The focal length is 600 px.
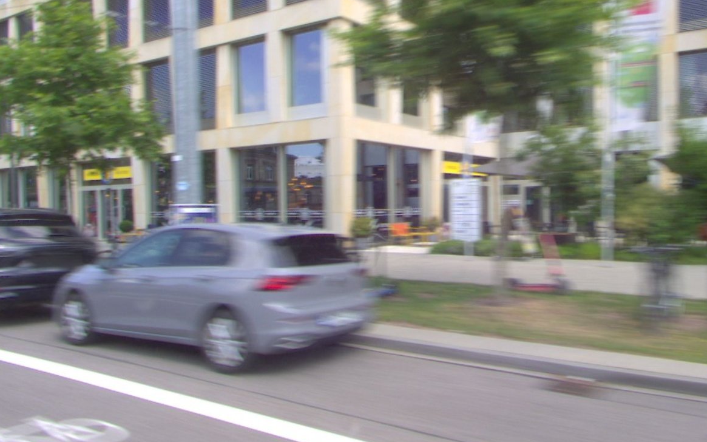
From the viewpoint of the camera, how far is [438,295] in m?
10.5

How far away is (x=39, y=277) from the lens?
9757 millimetres

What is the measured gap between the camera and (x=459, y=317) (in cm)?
841

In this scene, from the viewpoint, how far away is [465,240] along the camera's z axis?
1741 cm

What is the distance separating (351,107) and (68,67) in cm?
777

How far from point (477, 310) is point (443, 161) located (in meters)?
16.3

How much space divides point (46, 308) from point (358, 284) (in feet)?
22.0

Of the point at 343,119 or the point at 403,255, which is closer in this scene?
the point at 403,255

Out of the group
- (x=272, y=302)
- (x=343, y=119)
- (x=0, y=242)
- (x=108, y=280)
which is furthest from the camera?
(x=343, y=119)

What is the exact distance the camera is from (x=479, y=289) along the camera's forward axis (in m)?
10.5

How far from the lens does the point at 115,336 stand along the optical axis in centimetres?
815

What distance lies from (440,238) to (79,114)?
11.6 metres

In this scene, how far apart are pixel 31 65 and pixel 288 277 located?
12.8 m

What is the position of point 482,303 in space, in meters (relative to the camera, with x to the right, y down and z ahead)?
(2.09, 1.29, 9.45)

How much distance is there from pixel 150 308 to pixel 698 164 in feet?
38.4

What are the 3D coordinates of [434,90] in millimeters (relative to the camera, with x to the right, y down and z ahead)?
(1222, -1883, 8876)

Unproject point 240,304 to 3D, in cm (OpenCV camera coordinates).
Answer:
(-106, 77, 597)

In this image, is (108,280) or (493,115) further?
(493,115)

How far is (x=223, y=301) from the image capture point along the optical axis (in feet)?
20.1

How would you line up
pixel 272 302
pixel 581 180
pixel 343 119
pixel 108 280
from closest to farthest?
pixel 272 302
pixel 108 280
pixel 581 180
pixel 343 119

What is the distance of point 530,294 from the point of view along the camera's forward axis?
9.88m

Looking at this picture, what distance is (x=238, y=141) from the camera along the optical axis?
2258cm

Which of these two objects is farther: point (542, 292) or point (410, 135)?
point (410, 135)
